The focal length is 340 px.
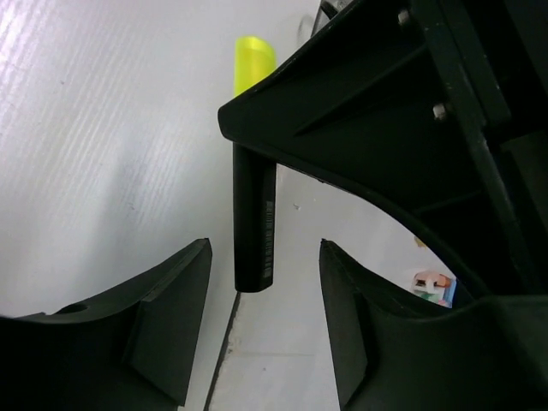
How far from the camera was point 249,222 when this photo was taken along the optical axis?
13.4cm

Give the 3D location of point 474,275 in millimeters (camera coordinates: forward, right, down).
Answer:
(83, 49, 17)

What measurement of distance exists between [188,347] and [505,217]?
0.101 metres

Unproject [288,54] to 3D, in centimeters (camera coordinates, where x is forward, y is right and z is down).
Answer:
(37.2, 1.2, -16.9)

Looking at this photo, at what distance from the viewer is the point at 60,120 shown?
0.737 ft

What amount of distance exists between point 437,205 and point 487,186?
0.047ft

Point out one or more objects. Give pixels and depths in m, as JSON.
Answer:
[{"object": "black yellow-capped highlighter", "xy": [256, 230], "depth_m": 0.135}]

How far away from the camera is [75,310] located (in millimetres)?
74

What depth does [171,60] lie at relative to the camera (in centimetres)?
27.8

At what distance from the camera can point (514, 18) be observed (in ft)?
0.244

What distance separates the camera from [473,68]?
3.04 inches

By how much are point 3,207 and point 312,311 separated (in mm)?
323

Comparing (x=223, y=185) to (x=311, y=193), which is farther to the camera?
(x=311, y=193)

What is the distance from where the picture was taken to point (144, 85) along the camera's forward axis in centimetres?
26.3

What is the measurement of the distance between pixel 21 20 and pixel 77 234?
0.140 meters

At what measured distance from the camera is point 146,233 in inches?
10.60

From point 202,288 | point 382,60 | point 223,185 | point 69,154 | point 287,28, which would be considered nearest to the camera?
point 382,60

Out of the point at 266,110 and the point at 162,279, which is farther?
the point at 266,110
